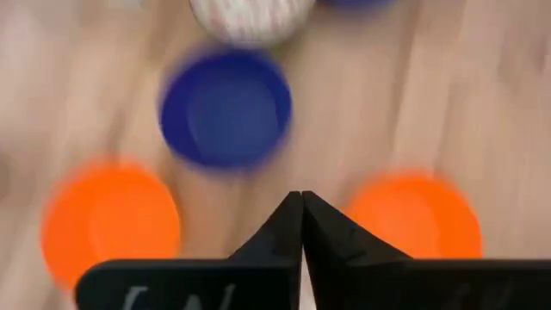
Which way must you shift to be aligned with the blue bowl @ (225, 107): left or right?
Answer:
Hmm, left.
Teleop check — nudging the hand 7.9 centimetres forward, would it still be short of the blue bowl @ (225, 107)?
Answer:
yes
